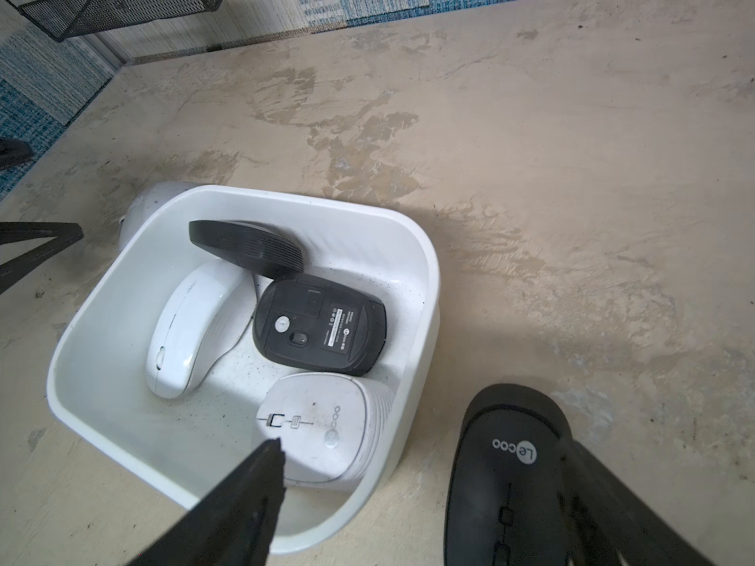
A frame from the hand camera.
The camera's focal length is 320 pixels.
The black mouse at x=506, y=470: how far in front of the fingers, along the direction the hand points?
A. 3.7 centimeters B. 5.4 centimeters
A
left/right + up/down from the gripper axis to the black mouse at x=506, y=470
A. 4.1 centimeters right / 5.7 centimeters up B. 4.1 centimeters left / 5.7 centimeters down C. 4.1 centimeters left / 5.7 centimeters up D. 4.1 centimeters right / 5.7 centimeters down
D
